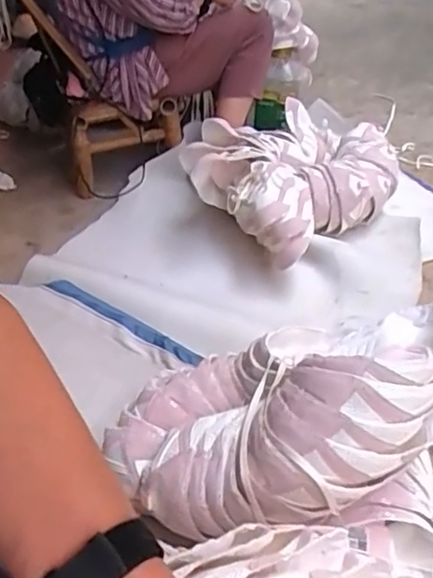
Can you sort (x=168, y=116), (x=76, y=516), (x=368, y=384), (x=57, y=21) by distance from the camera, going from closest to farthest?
(x=76, y=516)
(x=368, y=384)
(x=57, y=21)
(x=168, y=116)

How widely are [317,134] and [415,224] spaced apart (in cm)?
32.8

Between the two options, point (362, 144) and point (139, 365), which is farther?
point (362, 144)

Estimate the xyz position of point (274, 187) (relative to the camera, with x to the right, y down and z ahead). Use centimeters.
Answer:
(11.9, -20.8, 123.5)

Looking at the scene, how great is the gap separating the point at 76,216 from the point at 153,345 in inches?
22.47

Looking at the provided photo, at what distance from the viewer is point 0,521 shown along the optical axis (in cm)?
28.5

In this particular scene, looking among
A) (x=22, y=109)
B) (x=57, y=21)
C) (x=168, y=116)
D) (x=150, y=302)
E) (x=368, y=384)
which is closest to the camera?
(x=368, y=384)

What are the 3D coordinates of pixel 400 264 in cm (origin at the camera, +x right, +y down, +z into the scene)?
(37.8, -5.2, 125.7)

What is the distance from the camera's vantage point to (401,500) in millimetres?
687

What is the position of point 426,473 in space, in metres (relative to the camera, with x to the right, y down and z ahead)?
(0.250, 0.218, 0.749)

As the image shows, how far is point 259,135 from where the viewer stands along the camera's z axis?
140.9 centimetres

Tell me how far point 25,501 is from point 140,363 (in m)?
0.776

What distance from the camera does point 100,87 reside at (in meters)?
1.410

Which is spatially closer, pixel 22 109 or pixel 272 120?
pixel 272 120

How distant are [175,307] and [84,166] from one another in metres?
0.528

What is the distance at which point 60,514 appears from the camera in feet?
0.910

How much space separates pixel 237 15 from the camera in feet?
4.750

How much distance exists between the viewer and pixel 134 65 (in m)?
1.362

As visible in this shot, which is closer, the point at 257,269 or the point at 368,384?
the point at 368,384

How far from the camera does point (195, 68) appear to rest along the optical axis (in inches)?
58.22

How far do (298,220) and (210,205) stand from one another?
11.87 inches

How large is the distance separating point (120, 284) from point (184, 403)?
1.582 ft

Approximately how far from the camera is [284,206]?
118.4 cm
